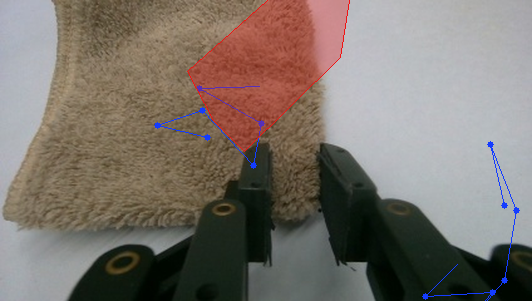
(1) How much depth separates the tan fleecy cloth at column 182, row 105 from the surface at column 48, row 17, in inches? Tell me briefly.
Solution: 2.7 inches.
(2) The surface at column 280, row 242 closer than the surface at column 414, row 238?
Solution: no
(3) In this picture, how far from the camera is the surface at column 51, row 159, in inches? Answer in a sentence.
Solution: It's roughly 3.7 inches from the lens.
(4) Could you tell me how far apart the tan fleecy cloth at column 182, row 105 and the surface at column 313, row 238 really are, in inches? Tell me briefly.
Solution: About 3.0 inches apart.
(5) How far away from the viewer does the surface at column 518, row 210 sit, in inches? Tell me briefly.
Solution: About 4.3 inches from the camera.
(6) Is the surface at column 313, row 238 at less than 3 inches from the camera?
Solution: no
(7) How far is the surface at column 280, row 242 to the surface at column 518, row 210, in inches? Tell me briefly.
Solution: roughly 3.8 inches
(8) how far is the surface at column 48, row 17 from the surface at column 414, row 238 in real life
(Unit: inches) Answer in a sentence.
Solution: I'd say 9.3 inches.
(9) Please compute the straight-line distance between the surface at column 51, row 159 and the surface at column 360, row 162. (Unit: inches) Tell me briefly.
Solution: Best guess: 4.8 inches.
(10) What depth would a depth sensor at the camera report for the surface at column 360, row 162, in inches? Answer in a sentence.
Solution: It's about 4.8 inches away.
